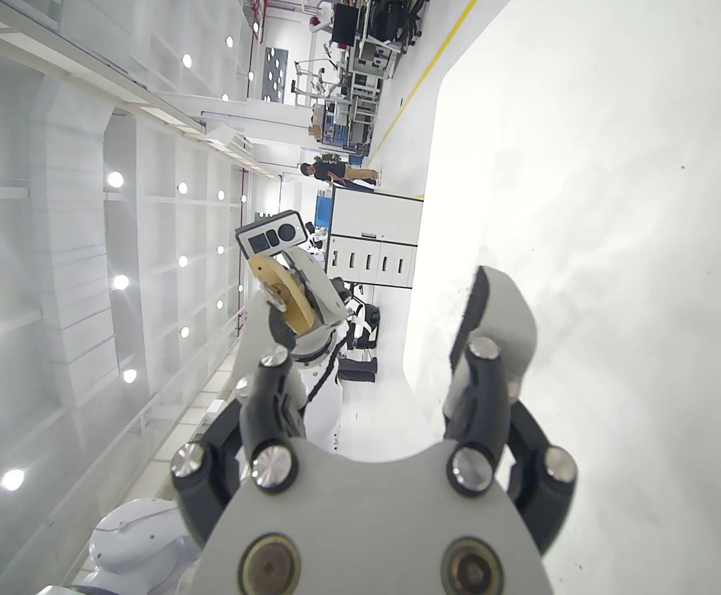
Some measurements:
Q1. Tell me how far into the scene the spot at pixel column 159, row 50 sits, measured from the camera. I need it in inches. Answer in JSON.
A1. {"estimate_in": 135.8}

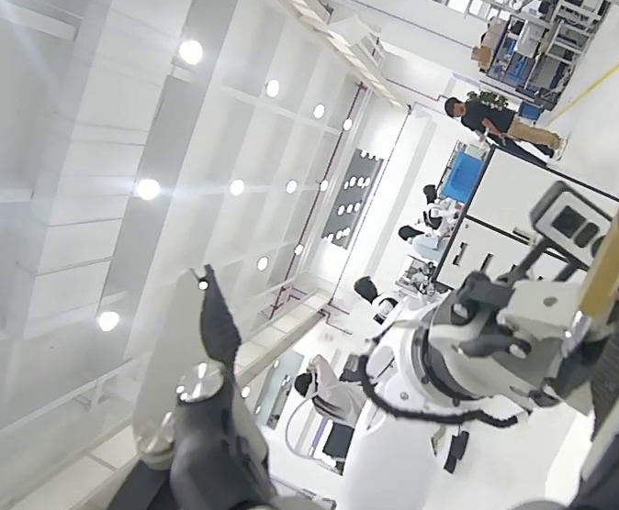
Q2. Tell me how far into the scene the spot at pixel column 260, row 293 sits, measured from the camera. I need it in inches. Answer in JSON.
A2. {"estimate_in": 274.3}

